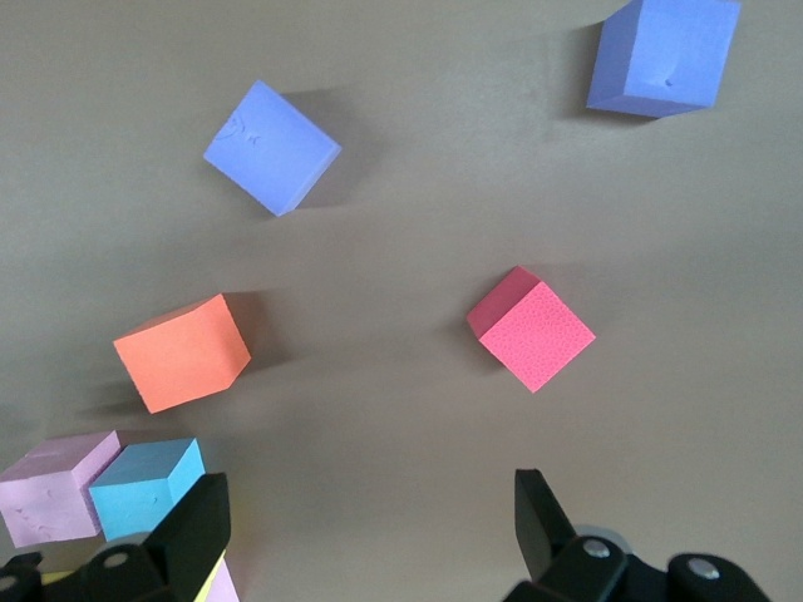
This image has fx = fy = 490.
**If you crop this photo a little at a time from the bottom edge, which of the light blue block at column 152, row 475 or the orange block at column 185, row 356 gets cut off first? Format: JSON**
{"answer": "the light blue block"}

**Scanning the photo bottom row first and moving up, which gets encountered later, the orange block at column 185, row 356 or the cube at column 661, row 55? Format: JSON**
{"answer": "the cube"}

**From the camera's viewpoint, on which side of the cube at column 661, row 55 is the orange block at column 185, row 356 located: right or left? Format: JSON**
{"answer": "left"}

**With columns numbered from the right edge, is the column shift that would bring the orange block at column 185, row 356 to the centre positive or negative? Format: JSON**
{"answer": "negative"}

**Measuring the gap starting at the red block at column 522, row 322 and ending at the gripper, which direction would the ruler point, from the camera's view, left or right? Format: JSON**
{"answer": "left"}

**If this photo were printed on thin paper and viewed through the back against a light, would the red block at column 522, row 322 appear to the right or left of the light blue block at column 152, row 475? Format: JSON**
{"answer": "left"}

